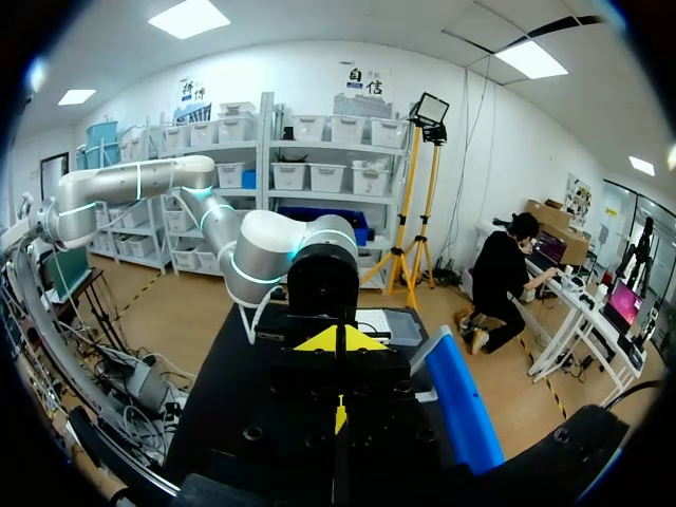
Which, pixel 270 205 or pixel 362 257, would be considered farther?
pixel 362 257

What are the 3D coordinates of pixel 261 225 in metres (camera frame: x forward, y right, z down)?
(0.334, -0.128, -0.035)

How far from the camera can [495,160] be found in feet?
6.94

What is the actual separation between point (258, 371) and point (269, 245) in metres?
0.40

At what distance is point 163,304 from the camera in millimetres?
1581

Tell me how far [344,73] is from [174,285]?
2.84m

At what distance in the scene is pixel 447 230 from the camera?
2.45 m

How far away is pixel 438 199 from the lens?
2302 millimetres

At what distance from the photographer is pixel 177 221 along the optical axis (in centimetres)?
177.8

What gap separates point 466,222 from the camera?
2.42m

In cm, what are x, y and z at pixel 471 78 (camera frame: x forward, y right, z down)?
(171.1, 150.9, -198.1)

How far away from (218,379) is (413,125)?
6.599 ft

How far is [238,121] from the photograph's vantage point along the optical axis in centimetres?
154.1

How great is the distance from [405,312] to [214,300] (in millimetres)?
1763

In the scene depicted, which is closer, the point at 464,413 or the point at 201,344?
the point at 464,413

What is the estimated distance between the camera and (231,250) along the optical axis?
0.38 m

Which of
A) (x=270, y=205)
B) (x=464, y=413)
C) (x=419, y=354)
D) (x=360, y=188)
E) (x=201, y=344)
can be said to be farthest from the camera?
(x=270, y=205)

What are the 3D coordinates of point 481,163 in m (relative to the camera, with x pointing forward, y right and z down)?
(2.137, 1.638, -1.001)

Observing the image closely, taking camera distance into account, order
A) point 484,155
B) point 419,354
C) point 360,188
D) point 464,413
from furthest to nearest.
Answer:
point 484,155
point 360,188
point 419,354
point 464,413

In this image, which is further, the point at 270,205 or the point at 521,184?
the point at 521,184

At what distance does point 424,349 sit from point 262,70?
2664 millimetres

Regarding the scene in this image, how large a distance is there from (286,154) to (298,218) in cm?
64.2

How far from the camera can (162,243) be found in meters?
2.06
